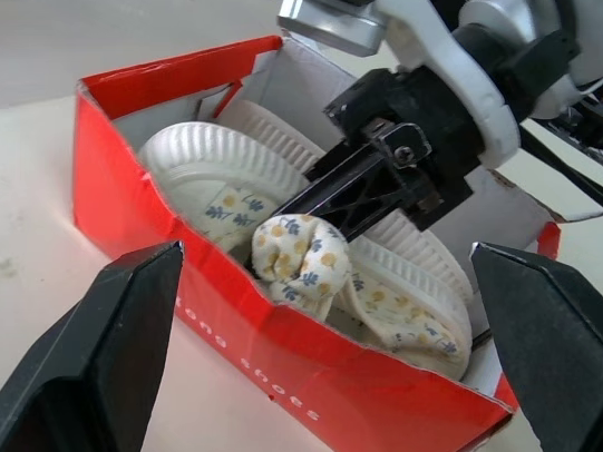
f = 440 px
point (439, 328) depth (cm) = 18
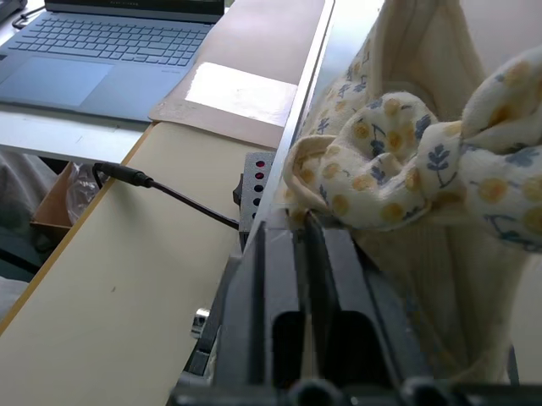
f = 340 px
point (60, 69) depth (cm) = 43
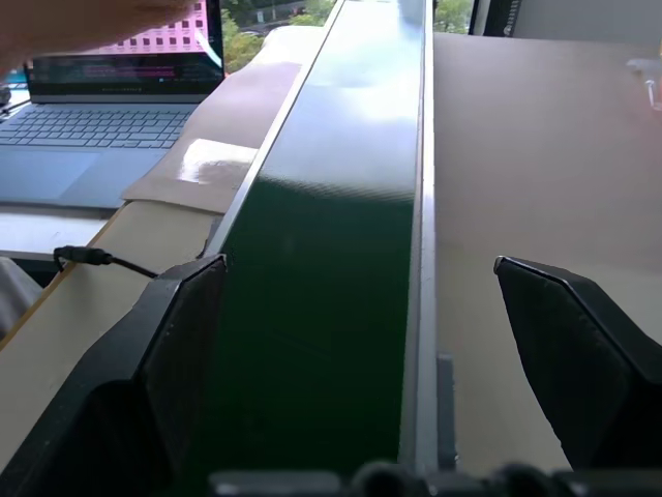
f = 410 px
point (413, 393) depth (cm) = 12
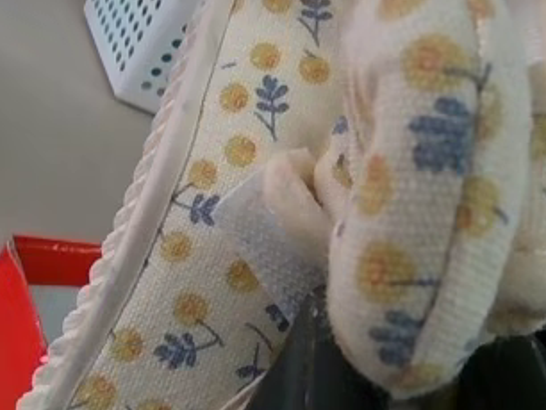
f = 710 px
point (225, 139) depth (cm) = 12
